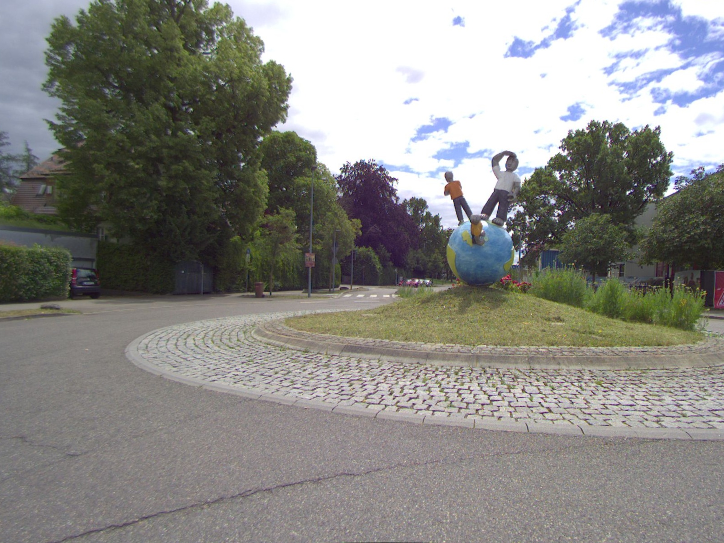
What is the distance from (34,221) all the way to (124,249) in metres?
4.62

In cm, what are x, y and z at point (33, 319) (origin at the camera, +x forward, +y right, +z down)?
(1398, -982, 138)

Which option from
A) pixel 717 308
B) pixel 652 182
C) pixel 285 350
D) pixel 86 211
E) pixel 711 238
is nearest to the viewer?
pixel 285 350

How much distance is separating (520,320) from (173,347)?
6.81 m

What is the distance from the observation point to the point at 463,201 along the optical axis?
12329mm

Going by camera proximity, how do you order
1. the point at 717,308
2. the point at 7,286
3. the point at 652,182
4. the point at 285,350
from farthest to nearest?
the point at 652,182
the point at 717,308
the point at 7,286
the point at 285,350

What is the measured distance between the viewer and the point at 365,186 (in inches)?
3071

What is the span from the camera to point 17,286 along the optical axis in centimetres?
1833

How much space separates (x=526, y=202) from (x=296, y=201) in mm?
23519

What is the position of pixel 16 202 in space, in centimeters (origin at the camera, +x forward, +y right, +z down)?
(3437, -2524, -486)

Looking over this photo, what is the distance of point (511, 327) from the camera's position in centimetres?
822

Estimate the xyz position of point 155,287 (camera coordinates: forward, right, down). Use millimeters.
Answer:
(25990, -11630, 863)

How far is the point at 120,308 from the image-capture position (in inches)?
725

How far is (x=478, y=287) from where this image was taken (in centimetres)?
1172

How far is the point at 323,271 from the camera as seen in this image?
48.5m

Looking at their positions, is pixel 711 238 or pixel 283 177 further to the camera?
pixel 283 177

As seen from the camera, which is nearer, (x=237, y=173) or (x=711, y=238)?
(x=711, y=238)

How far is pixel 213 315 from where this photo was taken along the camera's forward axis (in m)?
15.0

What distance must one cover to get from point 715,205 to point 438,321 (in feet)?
76.2

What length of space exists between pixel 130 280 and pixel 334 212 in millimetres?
18352

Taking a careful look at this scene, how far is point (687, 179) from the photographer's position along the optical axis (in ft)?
79.5

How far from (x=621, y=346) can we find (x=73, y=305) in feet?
61.1

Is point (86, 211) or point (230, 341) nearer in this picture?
point (230, 341)
